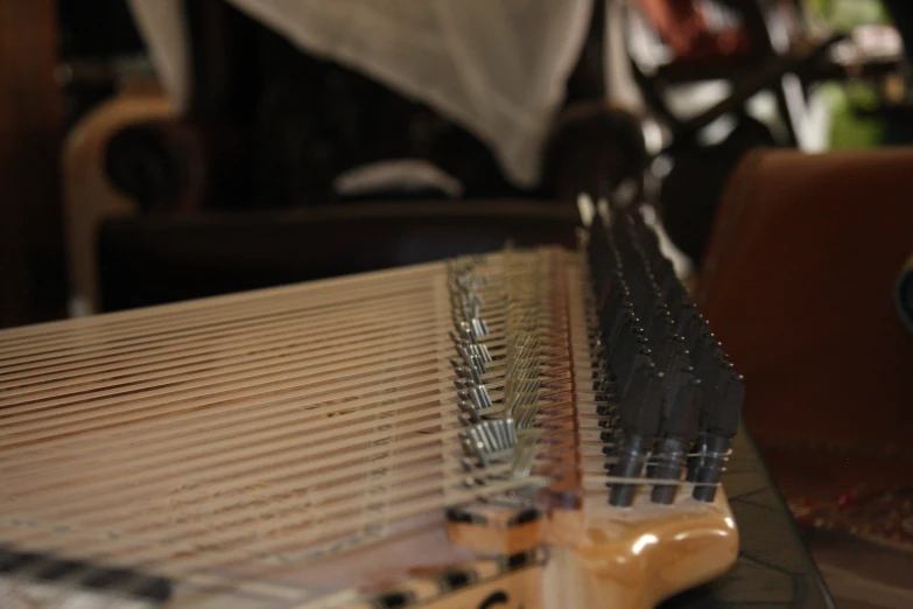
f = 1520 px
The black tuning pin at <636, 429> — how wide is it in reality? Use millimetres. Reply in plain English.

To grasp the black tuning pin at <636, 429>, the gripper must open about 13mm.

Find the distance between the black tuning pin at <636, 429> and the camera. Use millimetres. Reply in plain English.

As far as I can tell, the black tuning pin at <636, 429> is 513mm from the camera.

length the black tuning pin at <636, 429> please
Use millimetres. Reply in plain English.

Along its longest axis, the black tuning pin at <636, 429> measures 50mm.

